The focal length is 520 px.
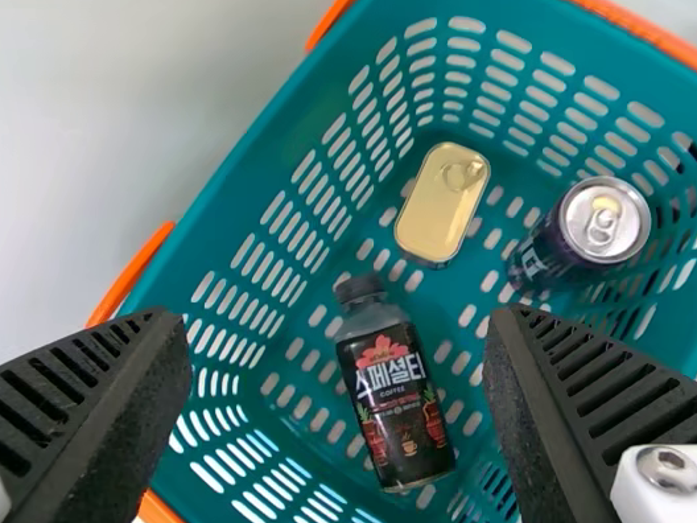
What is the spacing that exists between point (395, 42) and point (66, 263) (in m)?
0.298

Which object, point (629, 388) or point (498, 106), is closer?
point (629, 388)

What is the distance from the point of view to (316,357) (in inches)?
17.97

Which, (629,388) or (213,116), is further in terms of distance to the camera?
(213,116)

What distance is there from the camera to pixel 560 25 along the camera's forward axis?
1.064ft

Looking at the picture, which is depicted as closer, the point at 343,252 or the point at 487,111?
the point at 487,111

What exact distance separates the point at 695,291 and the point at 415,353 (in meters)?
0.189

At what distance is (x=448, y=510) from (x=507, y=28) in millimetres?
362

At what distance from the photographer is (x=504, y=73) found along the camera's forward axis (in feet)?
1.265

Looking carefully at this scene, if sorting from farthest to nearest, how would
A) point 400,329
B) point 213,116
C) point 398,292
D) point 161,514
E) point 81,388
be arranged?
point 398,292, point 213,116, point 400,329, point 161,514, point 81,388

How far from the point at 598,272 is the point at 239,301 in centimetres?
24.0

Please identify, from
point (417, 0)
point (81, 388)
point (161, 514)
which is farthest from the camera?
point (417, 0)

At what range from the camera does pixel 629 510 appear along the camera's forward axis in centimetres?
6.2

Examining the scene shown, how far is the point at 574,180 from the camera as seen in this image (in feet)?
1.413

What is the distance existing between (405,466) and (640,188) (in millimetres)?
273

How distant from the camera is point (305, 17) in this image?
1.396 feet

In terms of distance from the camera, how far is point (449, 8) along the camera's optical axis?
1.146ft

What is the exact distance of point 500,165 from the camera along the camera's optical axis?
0.473 meters

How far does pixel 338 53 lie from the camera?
304mm

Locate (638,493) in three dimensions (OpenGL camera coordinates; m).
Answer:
(0.036, -0.029, -0.061)

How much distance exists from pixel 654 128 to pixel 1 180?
0.491 metres

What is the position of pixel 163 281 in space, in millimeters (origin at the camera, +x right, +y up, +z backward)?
(-99, -11, -281)

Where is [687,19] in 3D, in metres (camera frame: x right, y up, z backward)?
(0.285, 0.204, -0.421)
